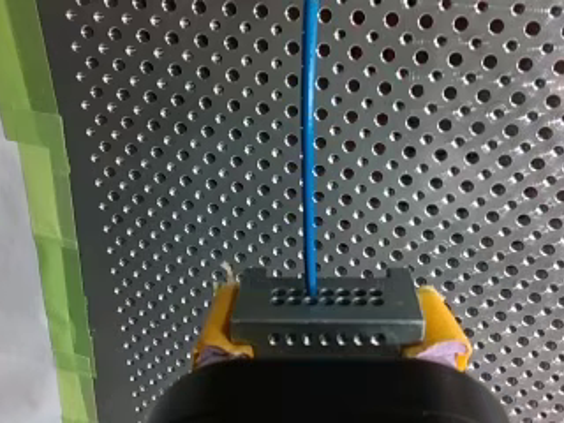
Prompt: The point at (23, 134) or the point at (559, 230), farther from camera? Answer in a sentence.
Response: Of the point at (23, 134) and the point at (559, 230), the more distant from the viewpoint is the point at (23, 134).

Prompt: Tell me the distance from the camera to the point at (254, 59). Answer in a sentence.
Response: The distance between the camera and the point at (254, 59) comes out to 34.7 cm.

Prompt: The point at (120, 390) is it farther from camera than the point at (332, 111)? Answer yes or no.
Response: Yes

